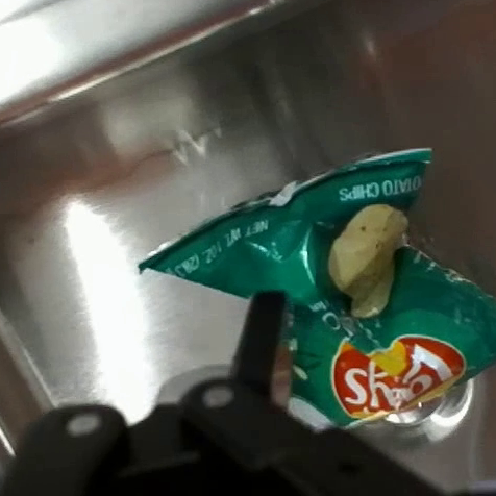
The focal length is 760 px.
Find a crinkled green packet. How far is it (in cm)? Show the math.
Pixel: (381, 362)
Edges: (275, 194), (408, 407)
Size in the image = sqrt((408 - 275)^2 + (407 - 194)^2) = 251 px
Actual size: about 10.0 cm
Distance from the camera = focal length * actual size / size in the image = 760 * 10.0 / 251 = 30.3 cm
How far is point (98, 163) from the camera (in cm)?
33.8
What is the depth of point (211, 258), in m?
0.297
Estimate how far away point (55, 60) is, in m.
0.229
